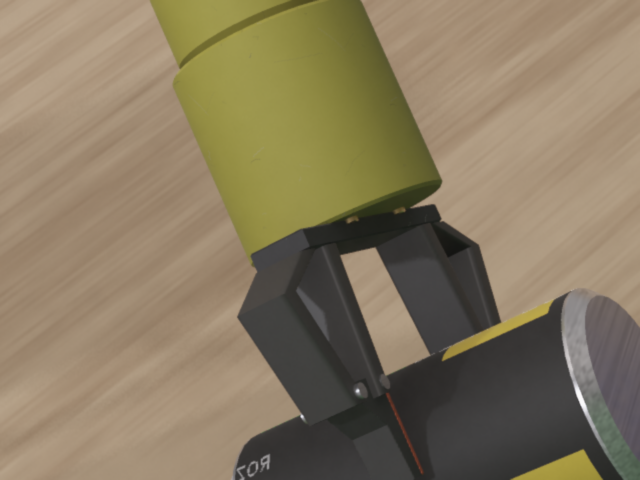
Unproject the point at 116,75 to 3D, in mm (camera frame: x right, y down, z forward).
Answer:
(-82, -66, 783)

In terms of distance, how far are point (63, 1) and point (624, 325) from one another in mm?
342

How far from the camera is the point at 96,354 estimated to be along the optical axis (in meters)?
0.70

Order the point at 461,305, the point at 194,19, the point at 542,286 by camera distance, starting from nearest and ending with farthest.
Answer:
the point at 194,19, the point at 461,305, the point at 542,286

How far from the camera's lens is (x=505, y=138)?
30.13 inches

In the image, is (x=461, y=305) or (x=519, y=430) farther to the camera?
(x=461, y=305)

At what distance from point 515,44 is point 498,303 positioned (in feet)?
0.42

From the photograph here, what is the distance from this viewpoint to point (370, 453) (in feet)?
1.74

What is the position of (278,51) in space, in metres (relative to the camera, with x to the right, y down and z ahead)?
(-0.012, -0.053, 0.549)

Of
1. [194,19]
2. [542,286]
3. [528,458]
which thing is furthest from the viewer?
[542,286]

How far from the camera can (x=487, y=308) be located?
0.62 metres

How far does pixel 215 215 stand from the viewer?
74.2cm

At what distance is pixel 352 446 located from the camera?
54.9 centimetres

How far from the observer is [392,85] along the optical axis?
56.5 cm

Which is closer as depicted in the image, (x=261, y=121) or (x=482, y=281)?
(x=261, y=121)

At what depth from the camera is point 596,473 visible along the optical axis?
51.6 centimetres

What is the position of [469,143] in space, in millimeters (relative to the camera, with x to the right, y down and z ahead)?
(59, -38, 764)

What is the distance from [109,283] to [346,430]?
0.21 m

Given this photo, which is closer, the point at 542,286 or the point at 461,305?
the point at 461,305

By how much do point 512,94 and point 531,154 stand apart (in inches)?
1.23

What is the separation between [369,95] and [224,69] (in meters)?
0.04

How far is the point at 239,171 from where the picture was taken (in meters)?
0.56

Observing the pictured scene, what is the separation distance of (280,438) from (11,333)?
173 millimetres
